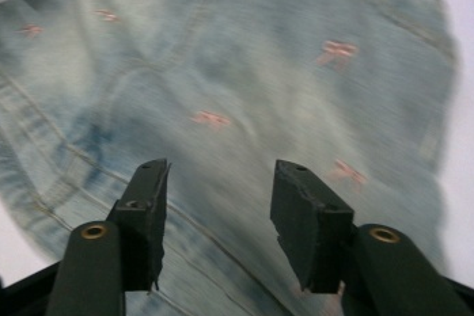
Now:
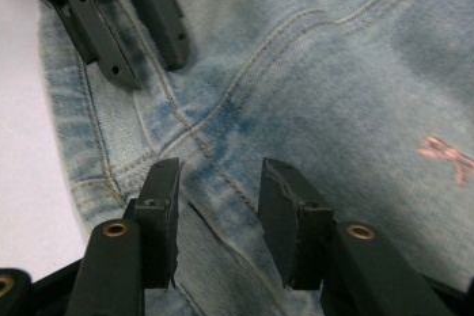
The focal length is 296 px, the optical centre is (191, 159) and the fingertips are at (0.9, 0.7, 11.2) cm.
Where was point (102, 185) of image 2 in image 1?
[33, 207]
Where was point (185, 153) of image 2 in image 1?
[79, 170]
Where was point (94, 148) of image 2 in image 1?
[24, 188]
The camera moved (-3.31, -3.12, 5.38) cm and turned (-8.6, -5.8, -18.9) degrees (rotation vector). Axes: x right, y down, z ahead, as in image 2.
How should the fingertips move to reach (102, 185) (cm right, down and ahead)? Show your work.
Match in image 1: (33, 207)
Lens distortion: small
Without the rotation = (33, 207) rotated by (8.6, 5.8, 18.9) degrees = (70, 115)
Shift in y = 115 - 185 = -70 px
Pixels from centre = 115 - 159 = -44 px
Depth = (focal length * move down - pixels from centre * move ahead) / shift = (296 * (-3.12) - (-44) * 5.38) / (-70) = (-923.52 - (-236.72)) / (-70) = -686.8 / (-70) = 9.8 cm
Right of the camera = (x - centre x) * depth / focal length = (102 - 191) * 9.8 / 296 = -2.9 cm
Down from the camera = (y - centre y) * depth / focal length = (185 - 159) * 9.8 / 296 = 0.9 cm
Offset = (right, down, depth) - fingertips = (-2.9, 0.9, 9.8) - (0.9, 0.7, 11.2) = (-3.8, 0.2, -1.4) cm
Is that point where the fingertips would close? maybe
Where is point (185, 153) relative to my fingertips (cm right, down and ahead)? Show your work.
Match in image 1: (79, 170)
Lens distortion: small
Without the rotation = (79, 170) rotated by (8.6, 5.8, 18.9) degrees = (120, 95)
Shift in x = 120 - 185 = -65 px
Pixels from centre = 120 - 191 = -71 px
Depth = (focal length * move right - pixels from centre * move ahead) / shift = (296 * (-3.31) - (-71) * 5.38) / (-65) = (-979.76 - (-381.98)) / (-65) = -597.78 / (-65) = 9.2 cm
Right of the camera = (x - centre x) * depth / focal length = (185 - 191) * 9.2 / 296 = -0.2 cm
Down from the camera = (y - centre y) * depth / focal length = (153 - 159) * 9.2 / 296 = -0.2 cm
Offset = (right, down, depth) - fingertips = (-0.2, -0.2, 9.2) - (0.9, 0.7, 11.2) = (-1.1, -0.9, -2.0) cm
Is that point where the fingertips would close? maybe
